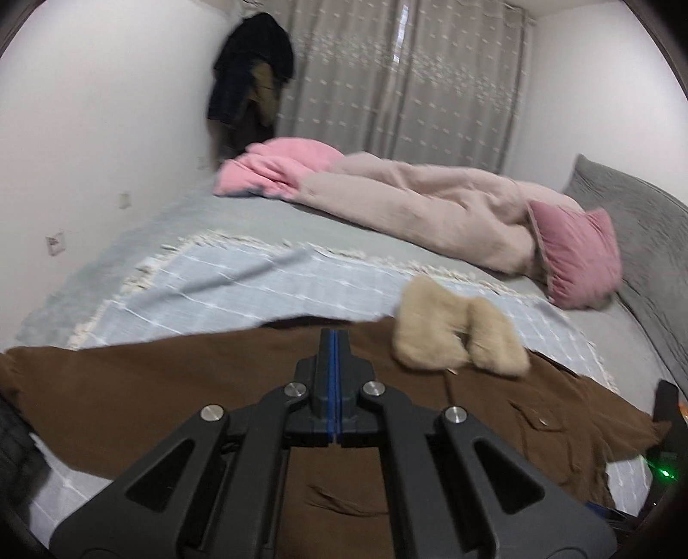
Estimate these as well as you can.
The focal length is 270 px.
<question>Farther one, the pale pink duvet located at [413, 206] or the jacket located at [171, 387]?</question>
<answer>the pale pink duvet</answer>
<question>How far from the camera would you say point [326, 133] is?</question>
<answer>189.2 cm</answer>
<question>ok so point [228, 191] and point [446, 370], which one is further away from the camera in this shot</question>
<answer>point [228, 191]</answer>
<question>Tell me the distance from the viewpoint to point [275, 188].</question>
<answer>80.2 cm</answer>
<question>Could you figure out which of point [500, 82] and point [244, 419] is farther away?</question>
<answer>point [500, 82]</answer>
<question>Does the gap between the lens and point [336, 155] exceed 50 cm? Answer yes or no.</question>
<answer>yes</answer>
